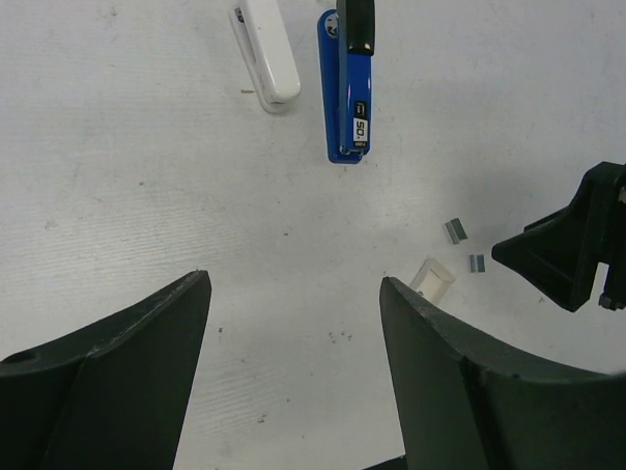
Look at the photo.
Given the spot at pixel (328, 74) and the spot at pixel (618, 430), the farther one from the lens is the spot at pixel (328, 74).
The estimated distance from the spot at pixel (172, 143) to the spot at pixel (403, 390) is 290 millimeters.
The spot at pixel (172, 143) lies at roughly 335 millimeters from the camera.
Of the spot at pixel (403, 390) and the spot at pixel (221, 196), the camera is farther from the spot at pixel (221, 196).
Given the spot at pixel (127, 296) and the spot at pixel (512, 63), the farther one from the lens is the spot at pixel (512, 63).
